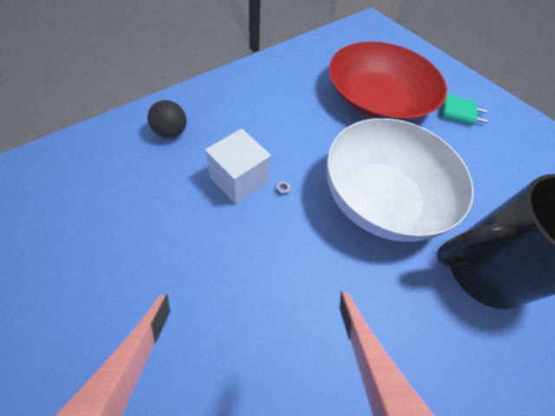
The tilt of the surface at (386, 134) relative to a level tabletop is 67 degrees.
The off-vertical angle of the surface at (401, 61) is 43 degrees.
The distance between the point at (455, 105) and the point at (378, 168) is 0.154m.
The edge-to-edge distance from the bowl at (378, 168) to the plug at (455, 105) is 0.097m.
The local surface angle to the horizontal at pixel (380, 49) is 56 degrees.
